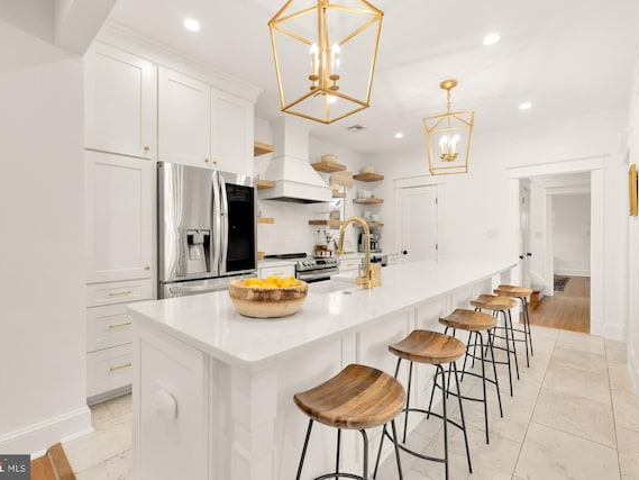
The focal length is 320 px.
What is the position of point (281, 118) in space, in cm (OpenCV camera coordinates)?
(-49, -154, 407)

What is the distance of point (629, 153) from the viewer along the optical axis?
3.24m

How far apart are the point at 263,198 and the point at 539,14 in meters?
3.06

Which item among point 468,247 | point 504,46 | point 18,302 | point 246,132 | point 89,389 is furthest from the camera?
point 468,247

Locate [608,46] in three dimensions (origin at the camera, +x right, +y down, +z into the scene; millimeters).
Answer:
(2294, -1537, 2608)

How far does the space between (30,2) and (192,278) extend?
6.35ft

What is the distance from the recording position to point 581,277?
9001mm

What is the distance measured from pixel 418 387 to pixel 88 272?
91.9 inches

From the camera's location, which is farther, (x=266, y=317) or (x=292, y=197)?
(x=292, y=197)

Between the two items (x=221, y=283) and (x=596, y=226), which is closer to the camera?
(x=221, y=283)

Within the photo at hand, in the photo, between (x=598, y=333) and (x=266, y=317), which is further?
(x=598, y=333)

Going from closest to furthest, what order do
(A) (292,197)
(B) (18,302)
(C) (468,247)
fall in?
(B) (18,302)
(A) (292,197)
(C) (468,247)

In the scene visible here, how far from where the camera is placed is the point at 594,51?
268 cm

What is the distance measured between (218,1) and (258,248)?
2655 mm

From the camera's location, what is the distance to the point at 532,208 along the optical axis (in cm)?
662

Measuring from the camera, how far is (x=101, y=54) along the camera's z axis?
7.32ft

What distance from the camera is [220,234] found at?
2839 millimetres

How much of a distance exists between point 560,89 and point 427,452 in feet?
12.1

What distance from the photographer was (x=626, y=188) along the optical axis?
3.72m

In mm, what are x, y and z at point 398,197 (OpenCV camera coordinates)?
(1392, -759, 5738)

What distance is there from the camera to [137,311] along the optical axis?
132 cm

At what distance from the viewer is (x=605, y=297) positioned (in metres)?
3.94

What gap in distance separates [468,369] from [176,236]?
2.80 m
